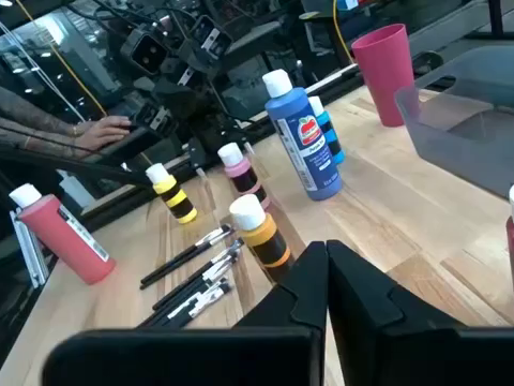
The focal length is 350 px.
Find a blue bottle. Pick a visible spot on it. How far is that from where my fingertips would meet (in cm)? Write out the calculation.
Where the fingertips would meet: at (331, 253), depth ≈ 10.9 cm
Blue bottle: at (288, 107), depth ≈ 38.4 cm
Forward = object depth − fingertip depth = 38.4 − 10.9 = 27.5 cm
Right of the fingertips ≈ -2.1 cm
Down from the fingertips ≈ -11.5 cm
Distance = √(forward² + right² + down²) = √(27.5² + (-2.1)² + (-11.5)²) = 29.9 cm
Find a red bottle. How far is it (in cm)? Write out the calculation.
Position in the image: (46, 216)
Edges: (18, 187), (104, 277)
Apparent span = √((104 − 18)² + (277 − 187)²) = 124 px
Real span ≈ 16.5 cm
Depth = focal length × real span ÷ apparent span = 350 × 16.5 ÷ 124 = 46.6 cm
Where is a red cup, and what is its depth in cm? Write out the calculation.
Position in the image: (381, 47)
Edges: (367, 85), (411, 69)
Apparent span = √((411 − 367)² + (85 − 69)²) = 47 px
Real span ≈ 6.4 cm
Depth = focal length × real span ÷ apparent span = 350 × 6.4 ÷ 47 = 47.7 cm
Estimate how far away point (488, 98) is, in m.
0.461
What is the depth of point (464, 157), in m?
0.362
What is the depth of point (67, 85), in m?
3.289
